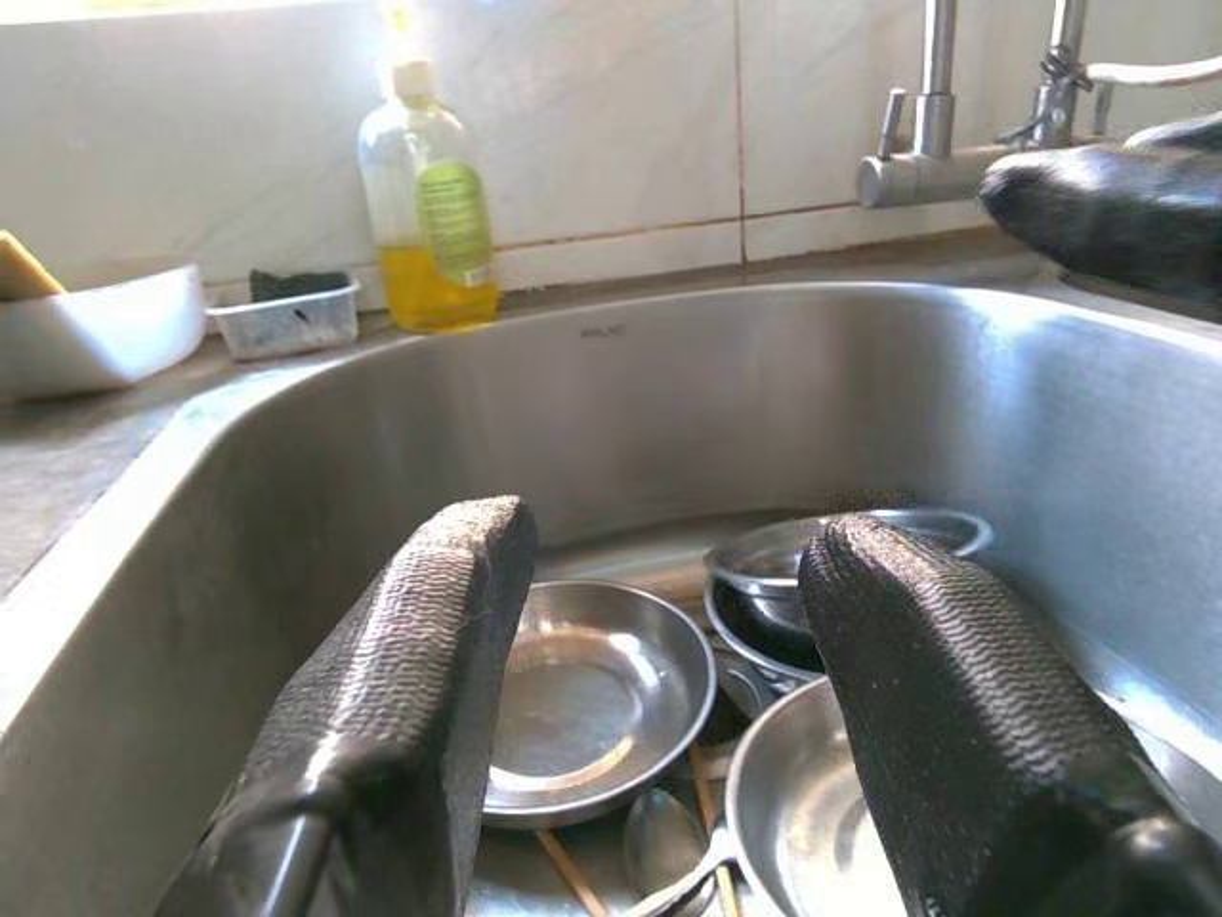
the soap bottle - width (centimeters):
6.8
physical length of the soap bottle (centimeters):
15.1
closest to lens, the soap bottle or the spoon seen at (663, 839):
spoon
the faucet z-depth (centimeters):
46.1
